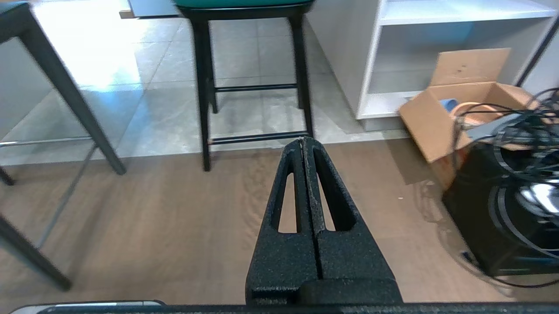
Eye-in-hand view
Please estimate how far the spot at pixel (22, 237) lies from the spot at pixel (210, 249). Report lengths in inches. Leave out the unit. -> 16.5
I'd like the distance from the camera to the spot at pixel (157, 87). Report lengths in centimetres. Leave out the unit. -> 146.0
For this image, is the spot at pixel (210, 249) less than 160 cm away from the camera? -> yes
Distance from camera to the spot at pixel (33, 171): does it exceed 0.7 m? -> yes
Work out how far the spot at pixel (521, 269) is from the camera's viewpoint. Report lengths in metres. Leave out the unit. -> 0.704
